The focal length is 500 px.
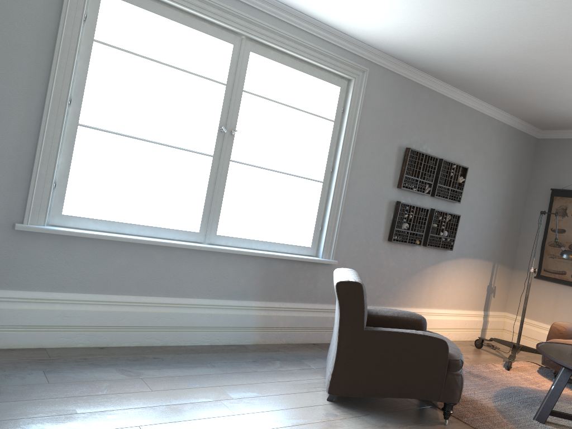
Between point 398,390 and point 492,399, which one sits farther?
point 492,399

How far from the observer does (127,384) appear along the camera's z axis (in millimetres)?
2857

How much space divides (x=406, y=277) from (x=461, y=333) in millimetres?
1258

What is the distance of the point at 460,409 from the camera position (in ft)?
11.3

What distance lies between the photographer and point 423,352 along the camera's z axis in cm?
308

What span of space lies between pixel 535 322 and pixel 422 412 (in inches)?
140

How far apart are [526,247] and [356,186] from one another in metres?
3.03

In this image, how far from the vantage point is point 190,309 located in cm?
378

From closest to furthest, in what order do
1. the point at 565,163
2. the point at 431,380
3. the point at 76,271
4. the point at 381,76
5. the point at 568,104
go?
the point at 431,380
the point at 76,271
the point at 381,76
the point at 568,104
the point at 565,163

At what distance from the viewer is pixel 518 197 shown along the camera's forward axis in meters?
6.32

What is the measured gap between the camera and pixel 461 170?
18.1ft

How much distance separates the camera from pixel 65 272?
3.25 metres

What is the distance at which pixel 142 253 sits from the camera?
11.6ft

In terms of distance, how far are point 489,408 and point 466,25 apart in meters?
2.80

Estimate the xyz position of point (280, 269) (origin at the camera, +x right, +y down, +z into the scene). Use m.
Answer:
(-0.05, 0.50, 4.26)

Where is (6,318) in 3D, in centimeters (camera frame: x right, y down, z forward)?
(-172, 66, 304)

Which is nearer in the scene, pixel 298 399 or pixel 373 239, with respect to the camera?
pixel 298 399

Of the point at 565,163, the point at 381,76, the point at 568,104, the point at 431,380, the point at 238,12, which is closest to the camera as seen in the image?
the point at 431,380

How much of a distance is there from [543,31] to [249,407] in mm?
3234

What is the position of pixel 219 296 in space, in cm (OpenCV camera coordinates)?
(-53, 68, 394)

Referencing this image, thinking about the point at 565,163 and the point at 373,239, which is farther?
the point at 565,163

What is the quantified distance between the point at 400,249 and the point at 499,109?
211cm

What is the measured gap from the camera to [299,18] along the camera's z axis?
13.2ft
